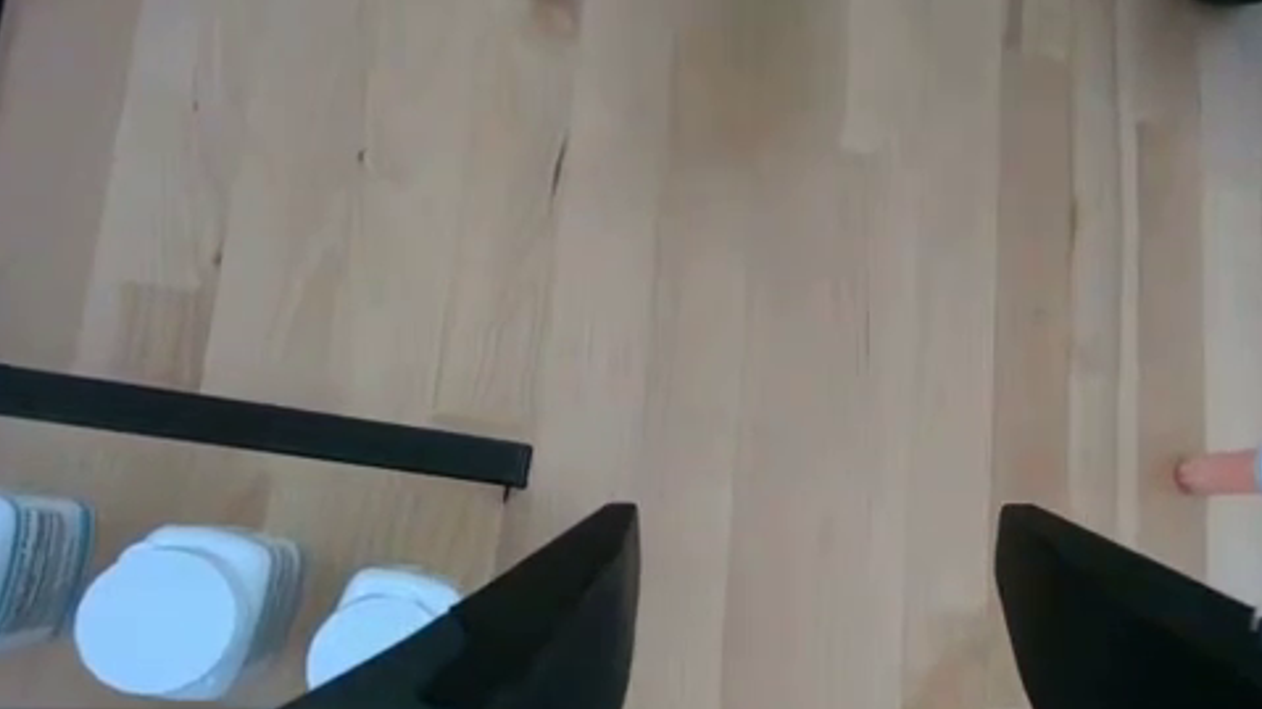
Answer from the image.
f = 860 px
How broad is the white-capped bottle at pixel (185, 612) in centimeters? Write numbers in words.
five centimetres
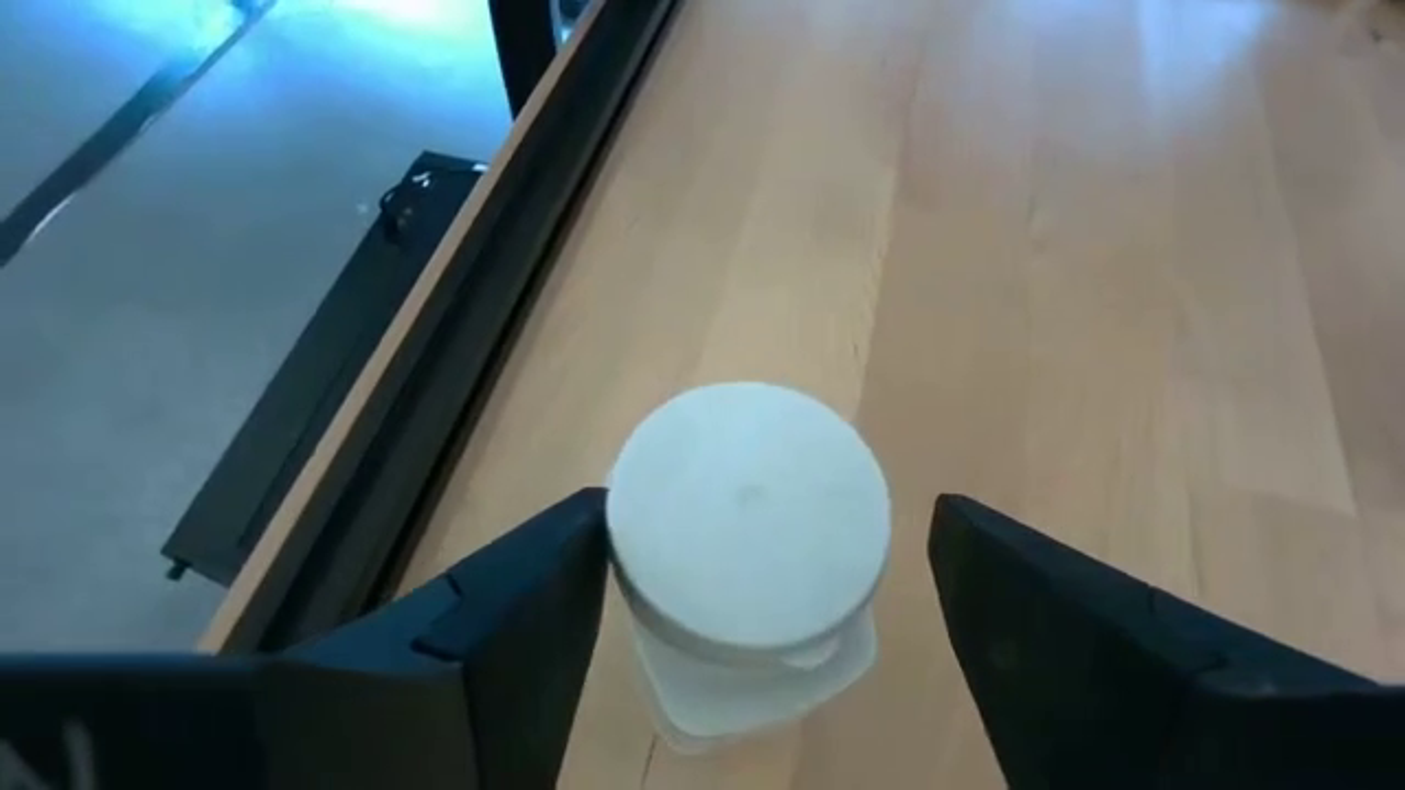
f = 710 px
How broad is the white bottle at pixel (749, 490) in centimeters? Write numbers in words.
four centimetres
